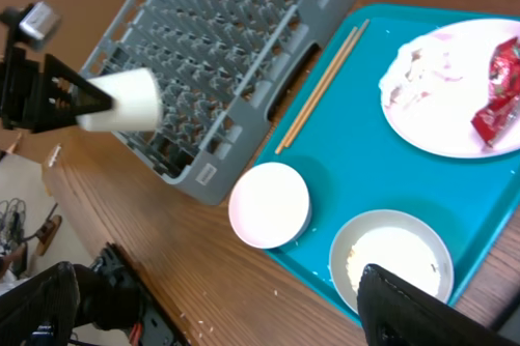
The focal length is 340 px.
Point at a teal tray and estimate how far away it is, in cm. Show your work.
Pixel: (367, 173)
Edge pixels: (301, 89), (508, 218)
Size in the image = sqrt((508 - 301)^2 + (218 - 89)^2) = 244 px
Actual size ≈ 31.1 cm
Distance = focal length * actual size / size in the image = 340 * 31.1 / 244 = 43.3 cm
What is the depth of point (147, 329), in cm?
53.0
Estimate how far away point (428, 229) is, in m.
0.351
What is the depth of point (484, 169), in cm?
37.7
